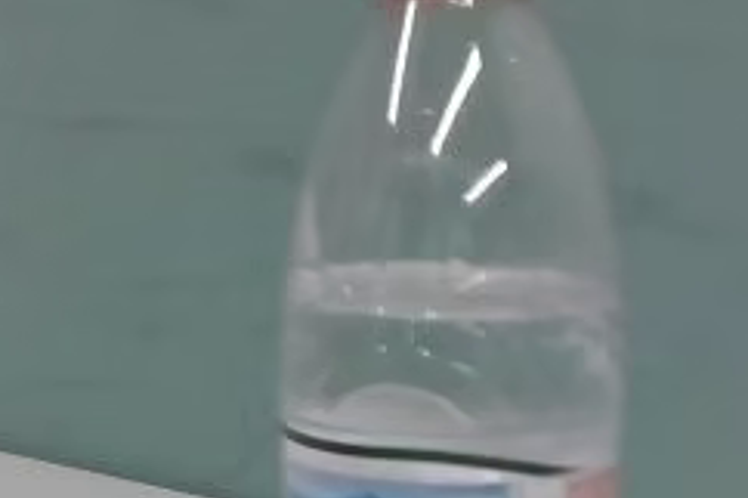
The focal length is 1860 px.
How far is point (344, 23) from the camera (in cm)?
71.0
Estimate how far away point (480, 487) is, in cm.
32.3
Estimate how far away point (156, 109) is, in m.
0.790
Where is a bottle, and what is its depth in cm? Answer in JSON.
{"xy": [449, 347], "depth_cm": 31.9}
